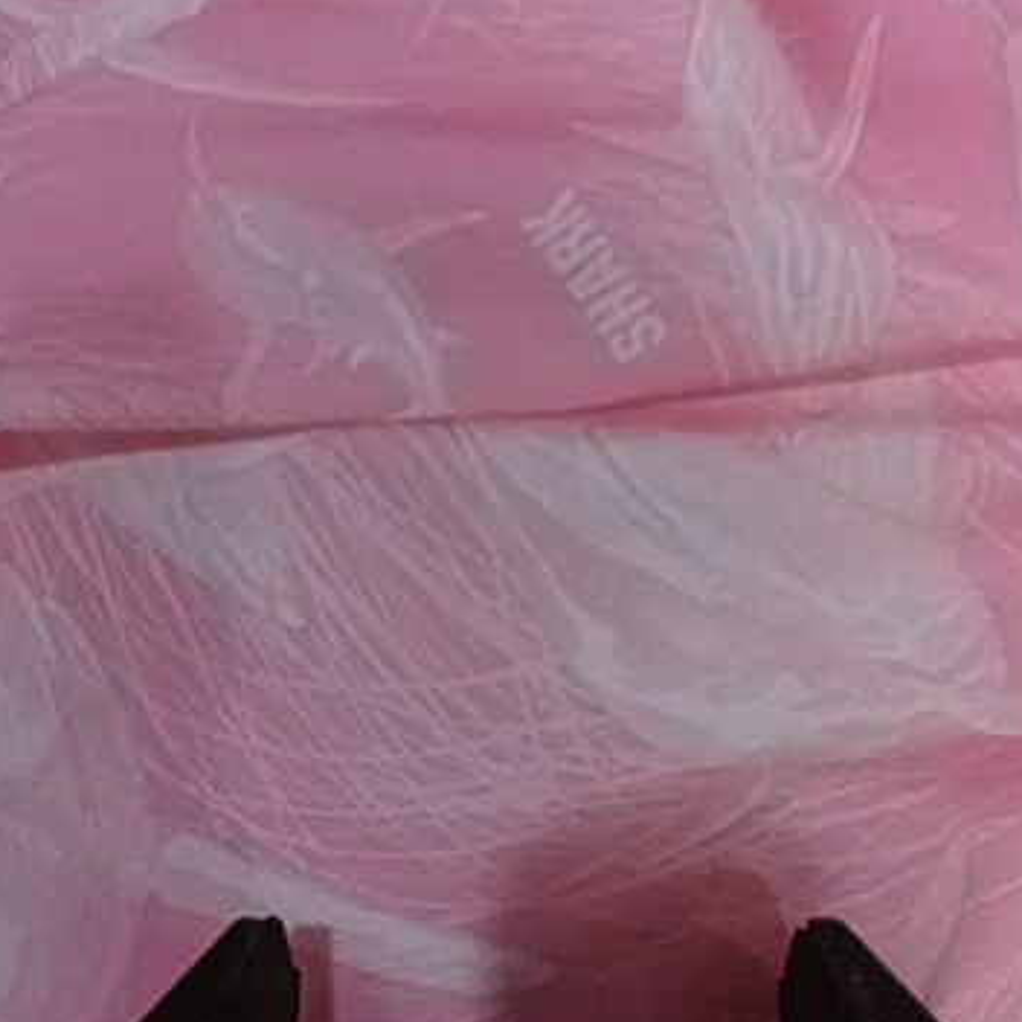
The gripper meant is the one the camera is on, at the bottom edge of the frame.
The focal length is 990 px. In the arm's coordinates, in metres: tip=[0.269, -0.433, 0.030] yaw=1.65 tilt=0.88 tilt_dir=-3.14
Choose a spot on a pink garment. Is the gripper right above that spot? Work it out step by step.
Pink garment: pixel (585, 390)
Going straight down, the gripper lands at: (520, 961)
Gap right in the picture ~ 0.008 m
Gap up in the picture ~ 0.082 m
Picture right, in the arm's axes = (cos(yaw), sin(yaw)) = (cos(1.65), sin(1.65)) = (-0.079, 0.997)
Picture up, in the arm's axes = (-sin(yaw), cos(yaw)) = (-0.997, -0.079)
Move = gap right * picture right + gap up * picture up = 0.008 * (-0.079, 0.997) + 0.082 * (-0.997, -0.079) = (-0.082, 0.001) m
New position = tip + move = (0.269, -0.433) + (-0.082, 0.001) = (0.187, -0.432) m
Length of the move = sqrt((-0.082)**2 + 0.001**2) = 0.082 m
Lined up (within 0.02 m)? 0.082 >= 0.02, so no
